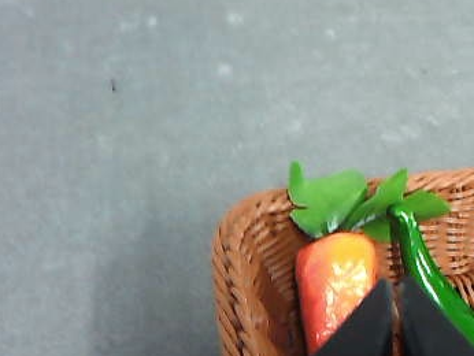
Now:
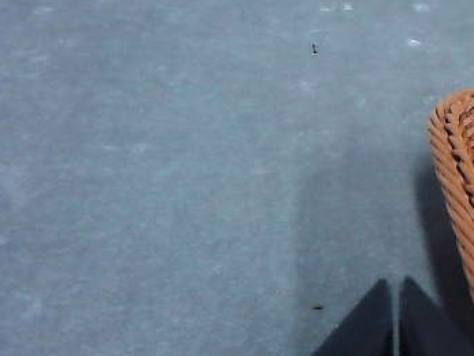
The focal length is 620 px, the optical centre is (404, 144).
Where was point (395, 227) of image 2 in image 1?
[193, 320]
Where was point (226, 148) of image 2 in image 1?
[13, 238]
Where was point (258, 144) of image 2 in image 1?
[48, 229]
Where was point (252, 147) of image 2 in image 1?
[42, 233]
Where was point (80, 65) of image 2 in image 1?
out of view
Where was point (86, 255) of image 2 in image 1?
out of view
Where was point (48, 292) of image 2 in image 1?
out of view
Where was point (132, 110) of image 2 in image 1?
out of view
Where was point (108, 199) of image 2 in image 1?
out of view
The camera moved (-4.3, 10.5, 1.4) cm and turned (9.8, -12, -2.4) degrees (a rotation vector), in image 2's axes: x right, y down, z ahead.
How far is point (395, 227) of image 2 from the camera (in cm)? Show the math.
Match in image 1: (193, 320)
Lens distortion: small
With the camera's turn undone = (193, 320) rotated by (-9.8, 12, 2.4) degrees = (312, 423)
Disparity in y = 423 - 227 = 196 px
Pixels from centre = 423 - 144 = 279 px
Depth = (focal length × move down - pixels from centre × move ahead) / disparity = (620 × 10.5 - 279 × 1.4) / 196 = (6510 - 390.6) / 196 = 6119.4 / 196 = 31.2 cm
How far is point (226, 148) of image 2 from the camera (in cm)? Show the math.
Match in image 1: (13, 238)
Lens distortion: small
With the camera's turn undone = (13, 238) rotated by (-9.8, 12, 2.4) degrees = (160, 322)
Disparity in y = 322 - 148 = 174 px
Pixels from centre = 322 - 144 = 178 px
Depth = (focal length × move down - pixels from centre × move ahead) / disparity = (620 × 10.5 - 178 × 1.4) / 174 = (6510 - 249.2) / 174 = 6260.8 / 174 = 36.0 cm
